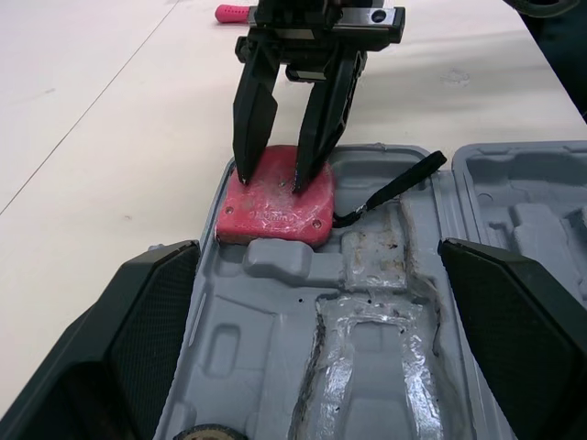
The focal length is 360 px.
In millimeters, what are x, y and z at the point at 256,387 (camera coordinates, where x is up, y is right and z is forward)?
(-71, -15, 150)

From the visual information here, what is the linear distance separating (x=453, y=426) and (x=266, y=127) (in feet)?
0.550

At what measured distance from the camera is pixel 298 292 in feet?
0.570

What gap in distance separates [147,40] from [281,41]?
32.6 cm

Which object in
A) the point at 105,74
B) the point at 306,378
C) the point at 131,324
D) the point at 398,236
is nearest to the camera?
the point at 131,324

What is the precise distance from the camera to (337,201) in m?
0.210

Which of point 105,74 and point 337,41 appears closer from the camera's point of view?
point 337,41

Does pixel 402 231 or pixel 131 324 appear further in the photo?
pixel 402 231

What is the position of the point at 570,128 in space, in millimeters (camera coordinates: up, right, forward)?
(59, 180, 228)

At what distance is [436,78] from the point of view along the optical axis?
0.293 m

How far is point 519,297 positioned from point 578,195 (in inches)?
6.29

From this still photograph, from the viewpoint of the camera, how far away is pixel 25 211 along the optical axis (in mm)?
266

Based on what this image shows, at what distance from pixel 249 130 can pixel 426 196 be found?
99mm

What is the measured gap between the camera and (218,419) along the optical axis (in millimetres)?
144

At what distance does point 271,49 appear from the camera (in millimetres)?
191

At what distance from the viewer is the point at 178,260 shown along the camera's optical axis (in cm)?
8.4

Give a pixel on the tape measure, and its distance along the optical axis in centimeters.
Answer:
(274,208), 18.7 centimeters

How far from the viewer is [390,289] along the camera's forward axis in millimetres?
168
